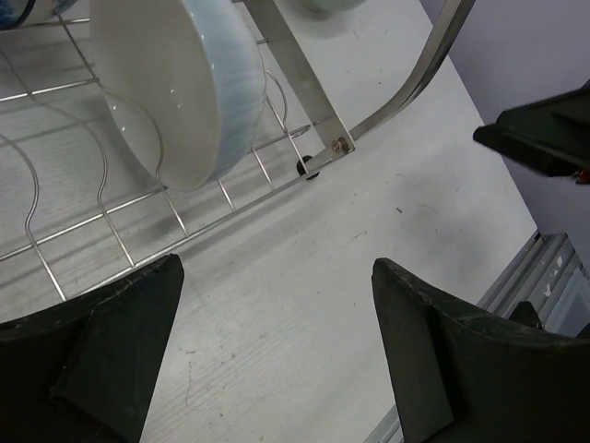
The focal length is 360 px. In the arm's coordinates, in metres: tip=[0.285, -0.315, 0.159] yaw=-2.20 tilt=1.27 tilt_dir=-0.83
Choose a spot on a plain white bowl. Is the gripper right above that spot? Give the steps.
Plain white bowl: pixel (181, 59)
Going straight down, the gripper lands at: (177, 302)
Offset right in the image ≈ -0.039 m
Offset up in the image ≈ 0.122 m
Image right, in the arm's axes = (cos(yaw), sin(yaw)) = (cos(-2.20), sin(-2.20)) = (-0.589, -0.808)
Image up, in the arm's axes = (-sin(yaw), cos(yaw)) = (0.808, -0.589)
Move = offset right * image right + offset up * image up = -0.039 * (-0.589, -0.808) + 0.122 * (0.808, -0.589) = (0.122, -0.040) m
New position = tip + move = (0.285, -0.315) + (0.122, -0.040) = (0.407, -0.355) m
Distance to move = sqrt(0.122^2 + (-0.040)^2) = 0.128 m
Lined up (within 0.02 m)? 0.128 >= 0.02, so no
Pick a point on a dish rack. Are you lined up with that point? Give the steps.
Dish rack: pixel (62, 111)
Going straight down, the gripper lands at: (177, 302)
Offset right in the image ≈ -0.097 m
Offset up in the image ≈ 0.126 m
Image right, in the arm's axes = (cos(yaw), sin(yaw)) = (cos(-2.20), sin(-2.20)) = (-0.589, -0.808)
Image up, in the arm's axes = (-sin(yaw), cos(yaw)) = (0.808, -0.589)
Move = offset right * image right + offset up * image up = -0.097 * (-0.589, -0.808) + 0.126 * (0.808, -0.589) = (0.159, 0.004) m
New position = tip + move = (0.285, -0.315) + (0.159, 0.004) = (0.444, -0.311) m
Distance to move = sqrt(0.159^2 + 0.004^2) = 0.159 m
Lined up (within 0.02 m)? 0.159 >= 0.02, so no
